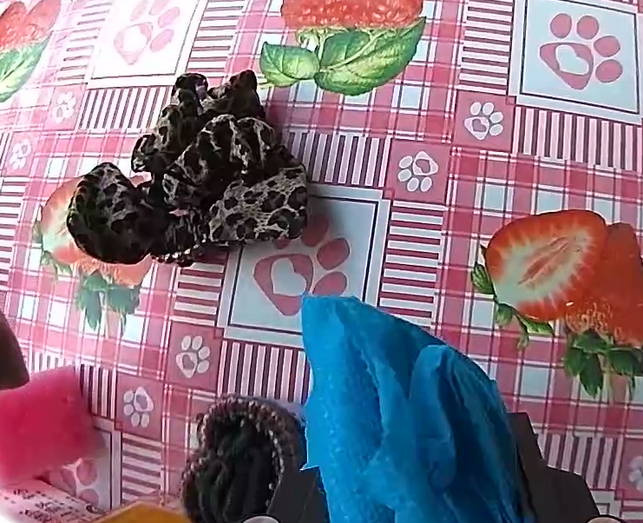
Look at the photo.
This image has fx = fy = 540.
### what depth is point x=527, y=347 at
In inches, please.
8.0

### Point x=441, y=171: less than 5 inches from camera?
No.

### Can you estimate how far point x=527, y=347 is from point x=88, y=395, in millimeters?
219

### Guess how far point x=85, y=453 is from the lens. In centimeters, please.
24.7

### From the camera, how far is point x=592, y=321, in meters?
0.196

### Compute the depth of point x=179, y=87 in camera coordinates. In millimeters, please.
228

